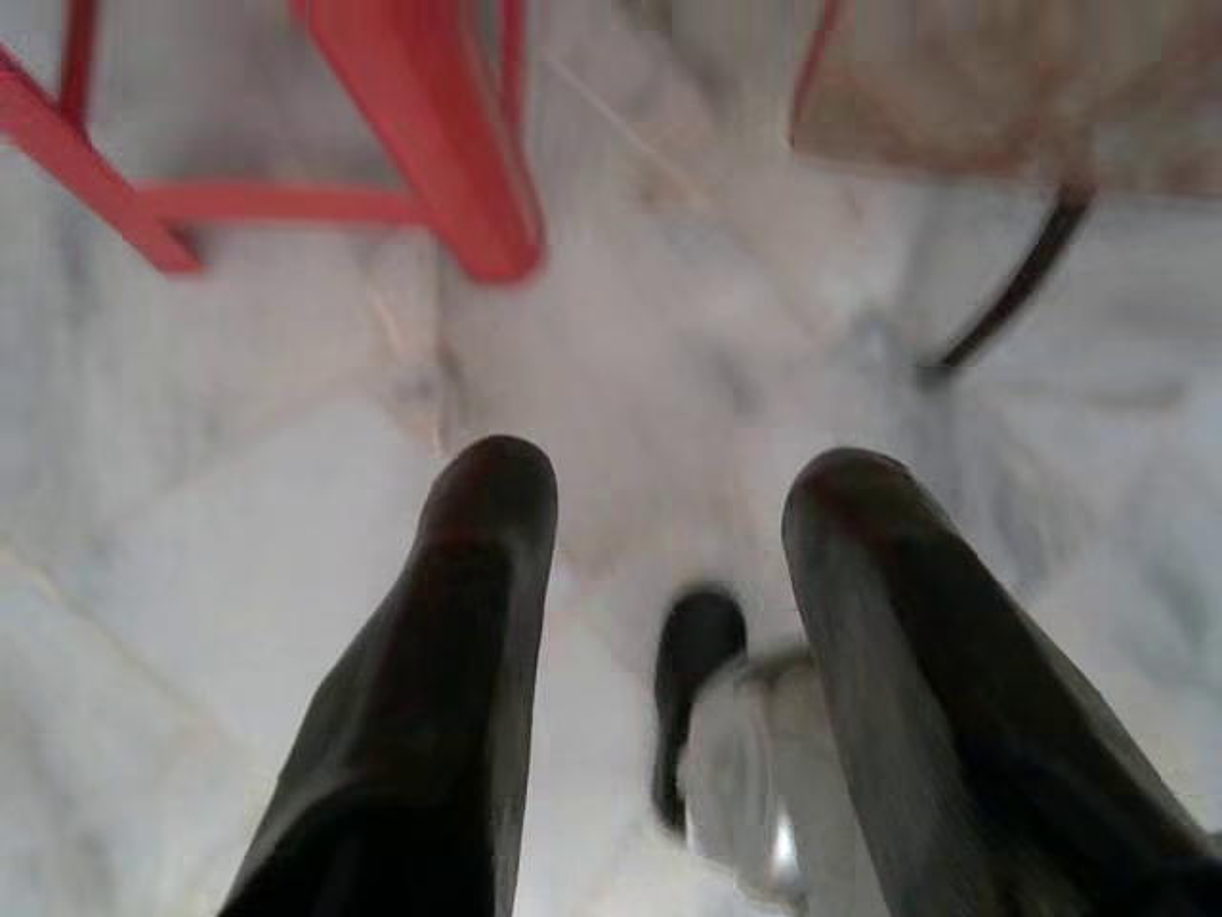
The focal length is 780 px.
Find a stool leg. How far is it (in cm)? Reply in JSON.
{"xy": [409, 62], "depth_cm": 38.3}
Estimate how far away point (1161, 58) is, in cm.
31.6
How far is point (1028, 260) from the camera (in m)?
0.544
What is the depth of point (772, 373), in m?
0.666
